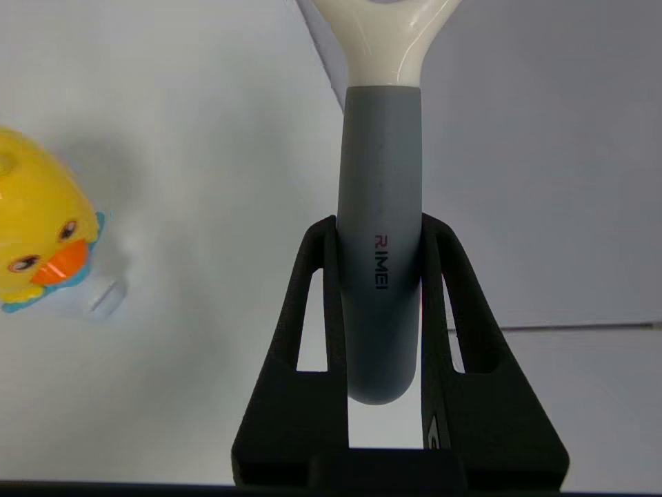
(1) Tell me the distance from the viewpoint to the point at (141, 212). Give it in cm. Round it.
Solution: 28
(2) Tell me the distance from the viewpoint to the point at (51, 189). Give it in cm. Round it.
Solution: 18
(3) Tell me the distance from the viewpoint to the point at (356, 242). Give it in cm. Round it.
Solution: 12
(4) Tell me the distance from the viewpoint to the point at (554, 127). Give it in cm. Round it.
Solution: 21
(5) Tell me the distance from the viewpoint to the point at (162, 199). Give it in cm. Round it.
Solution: 29
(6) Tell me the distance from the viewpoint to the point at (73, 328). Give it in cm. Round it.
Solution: 25
